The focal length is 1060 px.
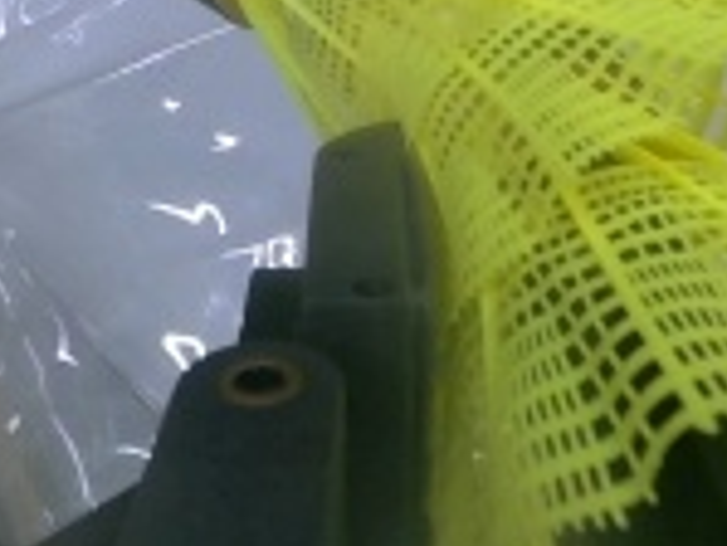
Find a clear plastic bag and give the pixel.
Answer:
(46, 124)

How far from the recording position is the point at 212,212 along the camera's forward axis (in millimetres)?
370

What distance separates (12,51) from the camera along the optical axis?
0.414 metres

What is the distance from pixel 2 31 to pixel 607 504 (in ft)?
1.306

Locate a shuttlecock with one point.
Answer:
(607,95)

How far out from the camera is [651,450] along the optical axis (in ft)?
0.235

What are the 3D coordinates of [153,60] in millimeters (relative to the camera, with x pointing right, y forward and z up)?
(-82, 407, 83)

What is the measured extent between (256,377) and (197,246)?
29.5 centimetres

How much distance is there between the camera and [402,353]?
3.08 inches

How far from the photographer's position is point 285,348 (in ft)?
0.243

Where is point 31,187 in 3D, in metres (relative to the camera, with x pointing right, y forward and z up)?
(-0.119, 0.379, 0.031)

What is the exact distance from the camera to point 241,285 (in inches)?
13.99

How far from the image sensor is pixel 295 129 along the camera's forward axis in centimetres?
38.7

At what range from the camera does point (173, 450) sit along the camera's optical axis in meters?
0.066

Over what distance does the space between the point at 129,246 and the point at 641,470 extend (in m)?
0.309
